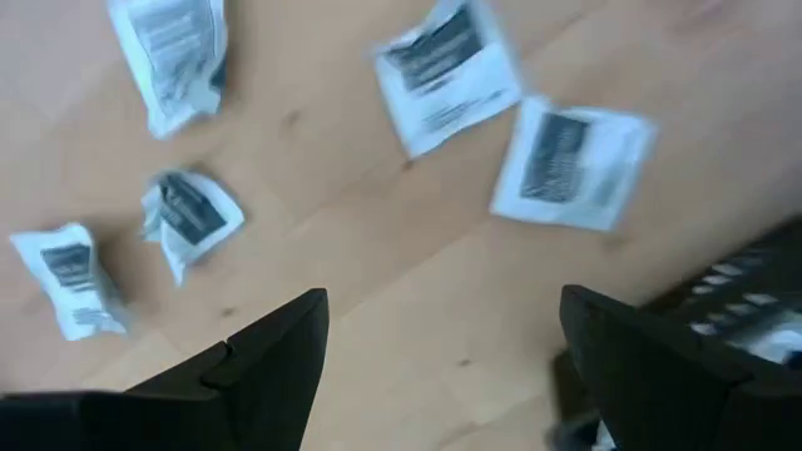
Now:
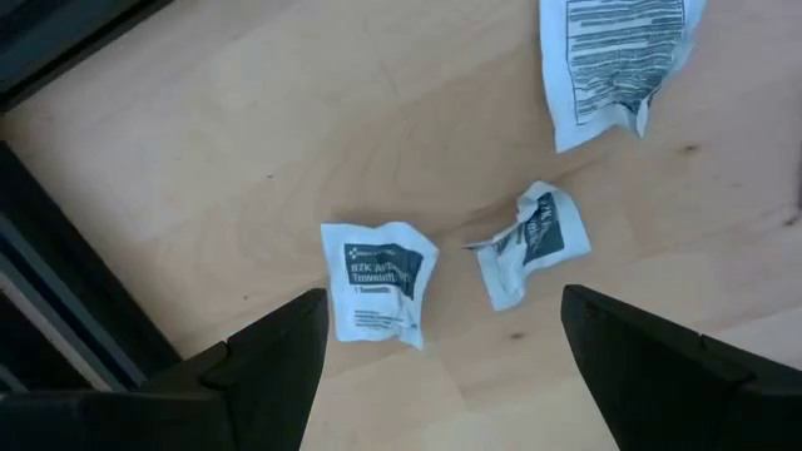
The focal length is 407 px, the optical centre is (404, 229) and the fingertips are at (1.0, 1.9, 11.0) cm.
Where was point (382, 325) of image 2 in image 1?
[92, 319]
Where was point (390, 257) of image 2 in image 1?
[80, 256]
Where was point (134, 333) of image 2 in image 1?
out of view
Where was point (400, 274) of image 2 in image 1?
[89, 271]
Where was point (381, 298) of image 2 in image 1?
[89, 295]
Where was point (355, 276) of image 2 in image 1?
[62, 278]
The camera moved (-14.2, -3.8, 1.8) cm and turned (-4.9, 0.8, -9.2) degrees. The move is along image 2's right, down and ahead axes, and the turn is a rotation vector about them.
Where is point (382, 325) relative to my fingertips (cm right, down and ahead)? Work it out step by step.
Match in image 1: (92, 319)
Lens distortion: small
With the camera's turn undone = (92, 319) rotated by (4.9, -0.8, 9.2) degrees = (78, 233)
Disparity in x = 78 - 382 = -304 px
Pixels from centre = 78 - 404 = -326 px
Depth = (focal length * move right - pixels from centre * move ahead) / disparity = (407 * (-14.2) - (-326) * 1.8) / (-304) = (-5779.4 - (-586.8)) / (-304) = -5192.6 / (-304) = 17.1 cm
Right of the camera = (x - centre x) * depth / focal length = (382 - 404) * 17.1 / 407 = -0.9 cm
Down from the camera = (y - centre y) * depth / focal length = (325 - 229) * 17.1 / 407 = 4.0 cm
From the fingertips = (right, down, depth) - fingertips = (-0.9, 4.0, 17.1) - (1.0, 1.9, 11.0) = (-1.9, 2.1, 6.1) cm
Between the fingers? no
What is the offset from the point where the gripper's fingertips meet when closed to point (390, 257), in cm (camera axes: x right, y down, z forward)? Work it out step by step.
Match in image 1: (80, 256)
Lens distortion: small
With the camera's turn undone = (80, 256) rotated by (4.9, -0.8, 9.2) degrees = (72, 168)
Disparity in x = 72 - 390 = -318 px
Pixels from centre = 72 - 404 = -332 px
Depth = (focal length * move right - pixels from centre * move ahead) / disparity = (407 * (-14.2) - (-332) * 1.8) / (-318) = (-5779.4 - (-597.6)) / (-318) = -5181.8 / (-318) = 16.3 cm
Right of the camera = (x - centre x) * depth / focal length = (390 - 404) * 16.3 / 407 = -0.6 cm
Down from the camera = (y - centre y) * depth / focal length = (257 - 229) * 16.3 / 407 = 1.1 cm
From the fingertips = (right, down, depth) - fingertips = (-0.6, 1.1, 16.3) - (1.0, 1.9, 11.0) = (-1.6, -0.8, 5.3) cm
Between the fingers? no
